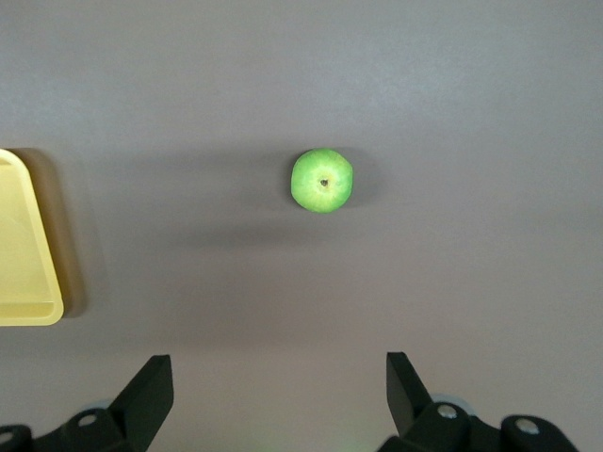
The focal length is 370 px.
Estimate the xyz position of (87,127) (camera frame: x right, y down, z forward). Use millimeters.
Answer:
(-290, -134, 483)

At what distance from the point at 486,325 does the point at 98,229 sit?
0.586 metres

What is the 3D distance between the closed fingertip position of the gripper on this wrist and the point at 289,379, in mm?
461

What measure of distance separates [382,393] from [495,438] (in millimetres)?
533

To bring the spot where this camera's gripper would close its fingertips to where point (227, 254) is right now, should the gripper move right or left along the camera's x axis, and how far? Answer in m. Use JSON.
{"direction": "left", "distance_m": 0.099}

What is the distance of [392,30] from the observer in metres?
0.426

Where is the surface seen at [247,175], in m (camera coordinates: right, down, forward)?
(-0.076, -0.070, 0.490)

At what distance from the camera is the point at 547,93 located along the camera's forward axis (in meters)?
0.436

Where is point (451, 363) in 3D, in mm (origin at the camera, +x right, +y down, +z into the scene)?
(228, 209, 558)

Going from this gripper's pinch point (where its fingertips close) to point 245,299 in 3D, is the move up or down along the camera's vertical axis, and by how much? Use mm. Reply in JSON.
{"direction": "down", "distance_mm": 49}

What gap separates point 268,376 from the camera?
58.7cm

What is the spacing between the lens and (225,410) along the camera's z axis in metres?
0.614

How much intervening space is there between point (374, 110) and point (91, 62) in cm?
36.3

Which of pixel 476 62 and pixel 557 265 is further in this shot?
pixel 557 265

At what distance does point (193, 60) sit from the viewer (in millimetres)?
450

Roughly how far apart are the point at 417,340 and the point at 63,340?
56.8 cm

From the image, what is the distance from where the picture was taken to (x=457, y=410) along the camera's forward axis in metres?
0.103

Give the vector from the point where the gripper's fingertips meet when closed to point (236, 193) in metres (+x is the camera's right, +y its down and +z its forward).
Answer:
(-0.080, -0.106, 0.335)

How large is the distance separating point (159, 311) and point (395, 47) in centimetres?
49.6

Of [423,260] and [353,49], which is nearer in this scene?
[353,49]

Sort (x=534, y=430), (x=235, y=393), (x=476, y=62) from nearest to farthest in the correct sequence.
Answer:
(x=534, y=430), (x=476, y=62), (x=235, y=393)

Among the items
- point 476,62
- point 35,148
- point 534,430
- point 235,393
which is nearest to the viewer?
point 534,430

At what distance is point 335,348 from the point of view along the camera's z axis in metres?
0.564

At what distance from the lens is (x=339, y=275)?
52.6 cm

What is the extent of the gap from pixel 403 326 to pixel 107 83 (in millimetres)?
528

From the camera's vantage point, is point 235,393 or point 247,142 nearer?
point 247,142

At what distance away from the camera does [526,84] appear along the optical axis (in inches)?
17.09
